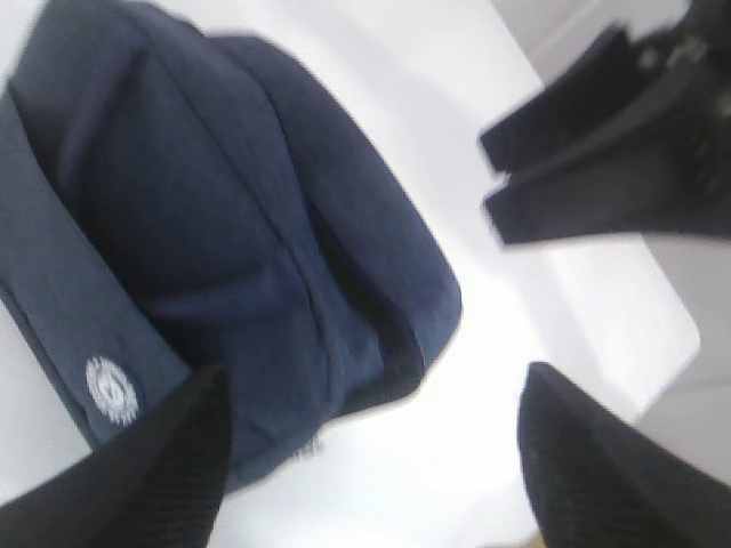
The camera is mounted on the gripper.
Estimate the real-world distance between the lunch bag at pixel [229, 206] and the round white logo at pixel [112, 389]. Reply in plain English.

The distance is about 12.2 centimeters.

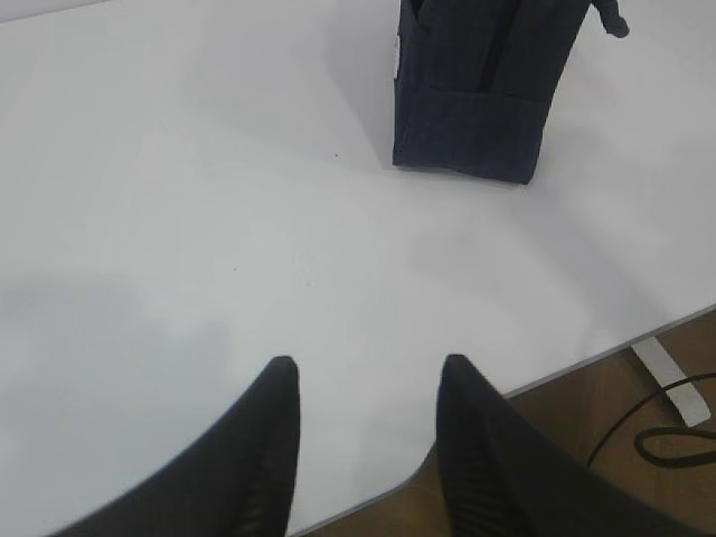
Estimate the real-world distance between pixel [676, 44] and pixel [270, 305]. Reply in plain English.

The distance is about 54.0 centimeters.

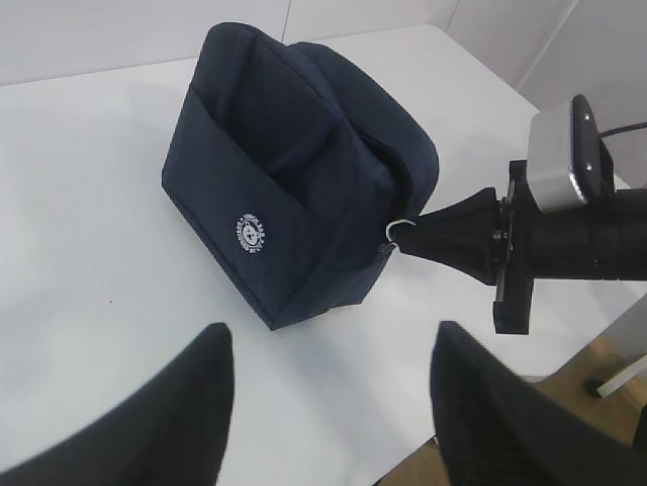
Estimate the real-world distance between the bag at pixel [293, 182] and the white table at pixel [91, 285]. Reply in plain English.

The distance is about 20.8 centimeters.

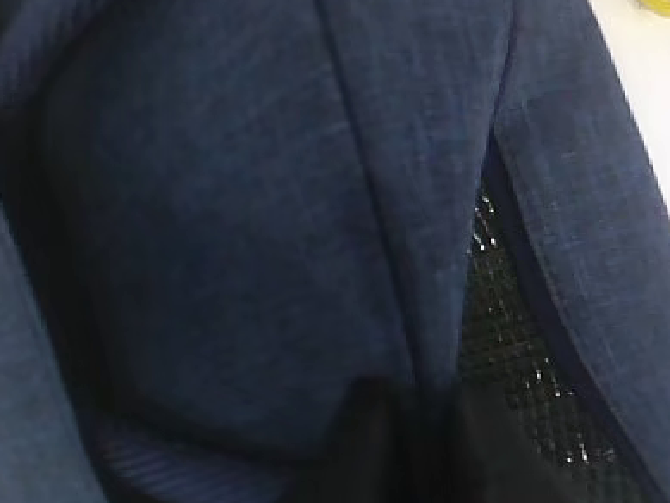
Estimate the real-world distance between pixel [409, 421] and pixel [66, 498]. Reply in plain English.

The distance is about 5.3 centimeters.

